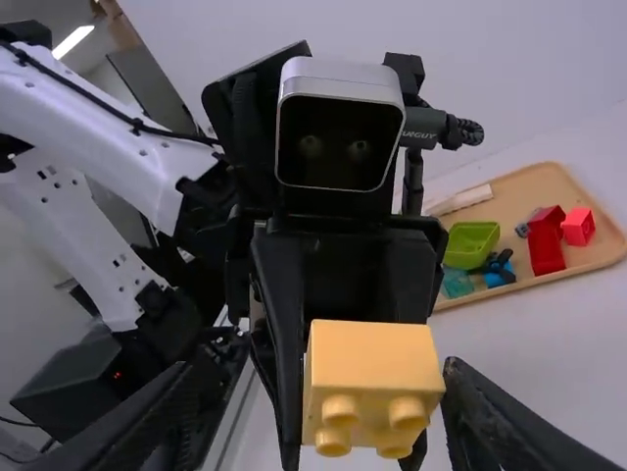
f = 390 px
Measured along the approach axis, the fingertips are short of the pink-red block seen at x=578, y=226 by 32.3 cm.
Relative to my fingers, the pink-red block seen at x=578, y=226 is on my right.
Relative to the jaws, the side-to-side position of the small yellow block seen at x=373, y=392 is 1.3 cm to the right.
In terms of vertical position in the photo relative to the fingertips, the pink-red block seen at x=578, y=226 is further up.
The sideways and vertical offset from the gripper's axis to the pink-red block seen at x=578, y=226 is 29.5 cm to the right and 10.0 cm down.
